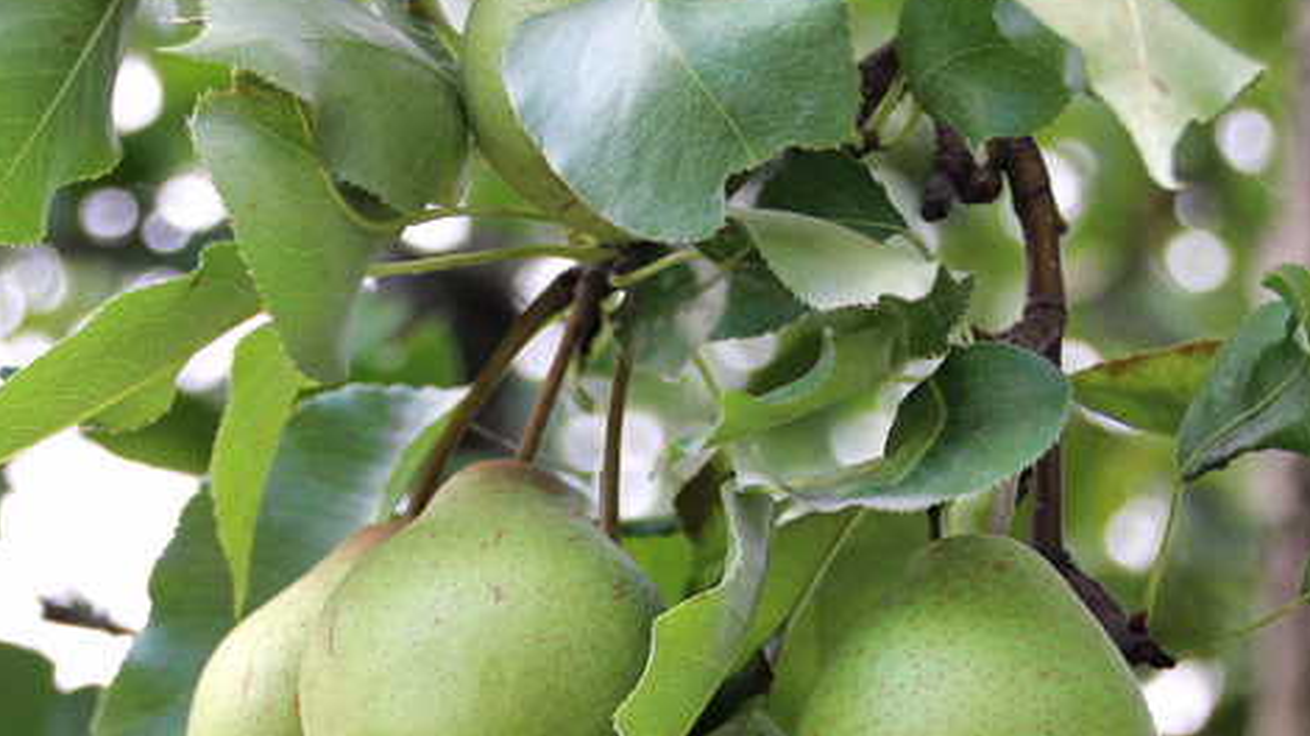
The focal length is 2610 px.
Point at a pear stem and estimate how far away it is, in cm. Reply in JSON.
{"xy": [489, 383], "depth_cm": 45.1}
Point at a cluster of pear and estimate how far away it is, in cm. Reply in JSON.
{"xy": [530, 681], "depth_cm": 39.4}
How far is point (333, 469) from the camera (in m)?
0.514
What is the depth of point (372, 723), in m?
0.397
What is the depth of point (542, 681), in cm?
39.4
